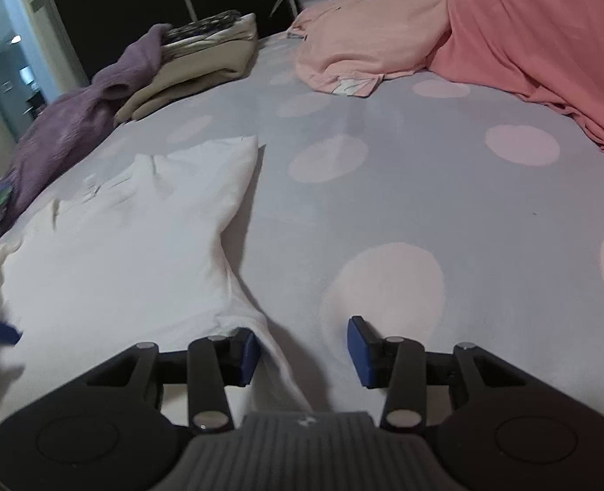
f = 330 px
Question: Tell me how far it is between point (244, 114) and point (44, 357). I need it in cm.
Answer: 33.5 cm

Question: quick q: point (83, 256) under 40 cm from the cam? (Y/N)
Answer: Y

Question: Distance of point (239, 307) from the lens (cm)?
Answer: 15.9 cm

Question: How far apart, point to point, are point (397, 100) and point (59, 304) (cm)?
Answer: 36.9 cm

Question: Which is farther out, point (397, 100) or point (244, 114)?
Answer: point (244, 114)

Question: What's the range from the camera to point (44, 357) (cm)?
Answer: 17.8 cm

